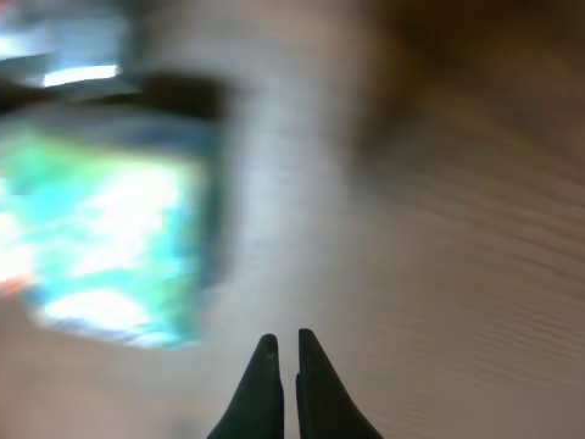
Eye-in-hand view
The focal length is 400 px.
Distance (point (436, 37), the teal box near (122, 245)): 9.7 cm.
depth margin point (389, 390) over point (294, 122): 7.4 cm.
distance from camera to the teal box near (122, 245): 10.9 cm.
depth of point (67, 364): 20.0 cm.
point (453, 190) distance from viewpoint: 11.6 cm.
